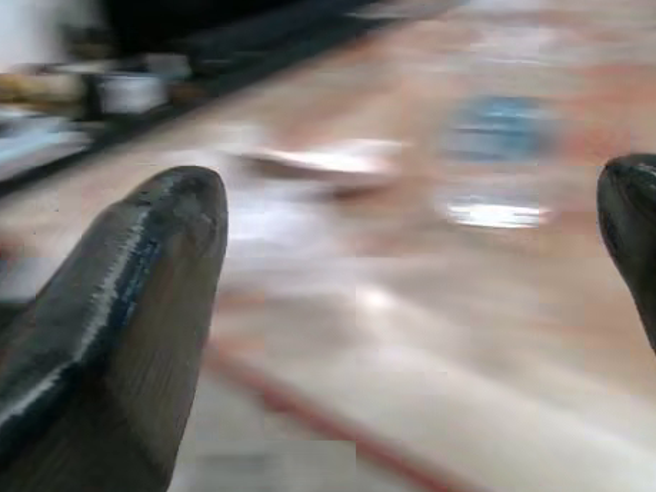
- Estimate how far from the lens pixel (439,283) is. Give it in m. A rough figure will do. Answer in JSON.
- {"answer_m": 0.29}
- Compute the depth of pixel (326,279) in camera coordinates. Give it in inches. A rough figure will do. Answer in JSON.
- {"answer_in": 12}
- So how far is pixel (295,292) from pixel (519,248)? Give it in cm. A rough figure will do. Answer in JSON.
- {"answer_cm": 12}
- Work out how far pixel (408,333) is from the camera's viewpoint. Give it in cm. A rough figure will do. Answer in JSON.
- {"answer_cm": 26}
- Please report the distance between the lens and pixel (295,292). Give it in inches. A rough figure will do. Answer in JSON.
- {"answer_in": 12}
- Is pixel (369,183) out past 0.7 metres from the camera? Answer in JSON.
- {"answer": false}
